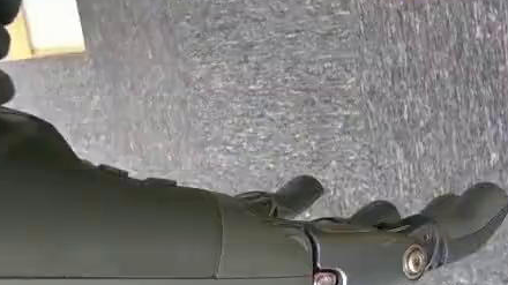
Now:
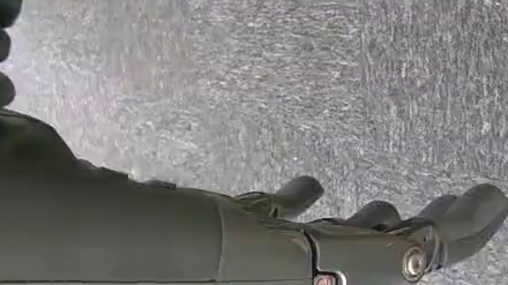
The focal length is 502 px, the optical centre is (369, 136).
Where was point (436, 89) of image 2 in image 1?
[440, 126]
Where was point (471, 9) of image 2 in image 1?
[464, 44]
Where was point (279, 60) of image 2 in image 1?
[283, 118]
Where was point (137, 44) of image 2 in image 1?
[144, 120]
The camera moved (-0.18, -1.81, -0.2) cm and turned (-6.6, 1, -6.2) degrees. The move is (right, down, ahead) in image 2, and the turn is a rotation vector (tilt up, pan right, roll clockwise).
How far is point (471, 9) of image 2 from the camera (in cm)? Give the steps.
Same point in image 1: (464, 44)
Lens distortion: small
Without the rotation = (464, 44) rotated by (6.6, -1, 6.2) degrees = (470, -6)
Shift in y = -6 - 9 = -15 px
Pixels from centre = -6 - 136 = -142 px
Depth = (focal length * move down - pixels from centre * move ahead) / shift = (502 * (-1.81) - (-142) * (-0.2)) / (-15) = (-908.62 - 28.4) / (-15) = -937.02 / (-15) = 62.5 cm
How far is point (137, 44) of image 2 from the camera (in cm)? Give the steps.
Same point in image 1: (144, 120)
Lens distortion: small
Without the rotation = (144, 120) rotated by (6.6, -1, 6.2) degrees = (137, 36)
Shift in y = 36 - 44 = -8 px, too small to triangulate
Depth ≈ 121.7 cm
